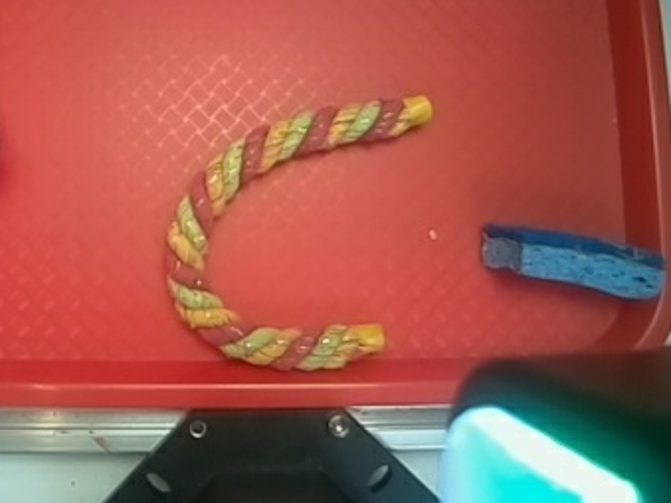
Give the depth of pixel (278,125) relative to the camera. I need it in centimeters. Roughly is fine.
Approx. 30 centimeters.

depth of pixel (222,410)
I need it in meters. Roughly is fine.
Approx. 0.29 meters.

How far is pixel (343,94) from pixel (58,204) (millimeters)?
Approx. 145 millimeters.

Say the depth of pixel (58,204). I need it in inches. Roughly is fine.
Approx. 11 inches.

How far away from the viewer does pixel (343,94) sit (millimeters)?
Approx. 316 millimeters.

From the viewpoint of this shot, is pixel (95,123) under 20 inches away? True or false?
True.

